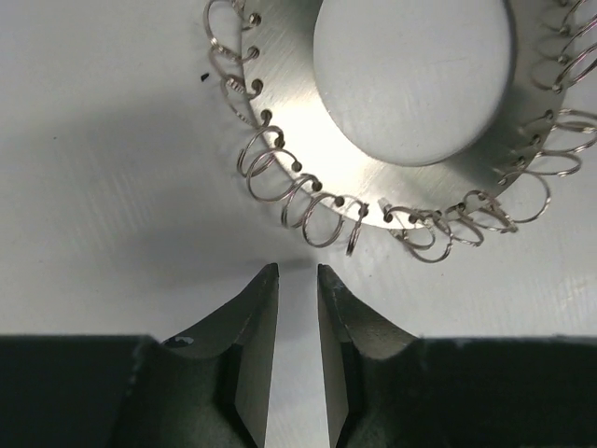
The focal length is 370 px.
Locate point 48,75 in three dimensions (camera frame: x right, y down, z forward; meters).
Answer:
(-0.088, -0.054, 0.126)

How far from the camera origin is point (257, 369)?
101mm

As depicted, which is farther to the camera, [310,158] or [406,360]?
[310,158]

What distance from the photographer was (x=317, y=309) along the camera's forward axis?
0.525 ft

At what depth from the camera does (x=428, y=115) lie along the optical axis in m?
0.151

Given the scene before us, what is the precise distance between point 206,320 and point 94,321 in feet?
0.274

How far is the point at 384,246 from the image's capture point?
159 millimetres

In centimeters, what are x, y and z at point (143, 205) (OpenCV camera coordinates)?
(-6.0, -0.9, 14.0)

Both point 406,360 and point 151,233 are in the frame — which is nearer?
point 406,360

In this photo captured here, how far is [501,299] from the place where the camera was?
0.175 meters

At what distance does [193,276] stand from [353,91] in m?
0.098

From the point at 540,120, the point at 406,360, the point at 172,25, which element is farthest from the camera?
the point at 540,120

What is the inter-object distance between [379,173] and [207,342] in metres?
0.105

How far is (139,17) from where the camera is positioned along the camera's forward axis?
12.7cm

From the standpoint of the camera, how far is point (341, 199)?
0.497ft

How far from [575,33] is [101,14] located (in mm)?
187

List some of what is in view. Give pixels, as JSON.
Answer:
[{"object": "keyring", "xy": [280, 103]}]

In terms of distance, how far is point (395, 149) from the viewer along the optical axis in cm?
15.1
